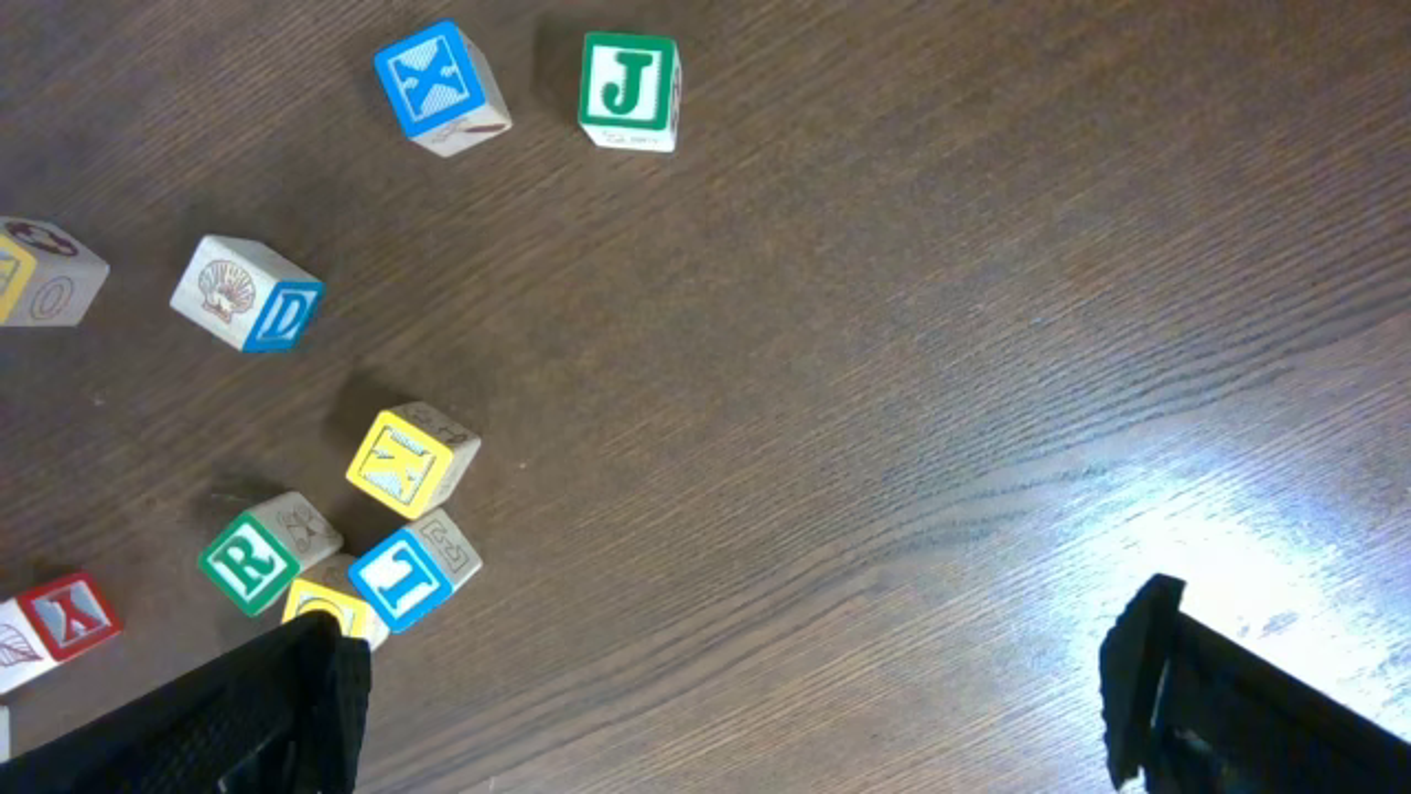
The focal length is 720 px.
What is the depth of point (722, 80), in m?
0.265
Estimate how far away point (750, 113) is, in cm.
26.5
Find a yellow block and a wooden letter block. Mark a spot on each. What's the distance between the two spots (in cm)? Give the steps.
Yellow block: pixel (400, 466), depth ≈ 25.5 cm
Wooden letter block: pixel (51, 267), depth ≈ 26.1 cm
Difference in the image plane ≈ 15.1 cm
Depth difference = 26.1 − 25.5 = 0.6 cm
Distance = √(difference in the image plane² + depth difference²) = √(15.1² + 0.6²) = 15.1 cm
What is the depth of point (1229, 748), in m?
0.072
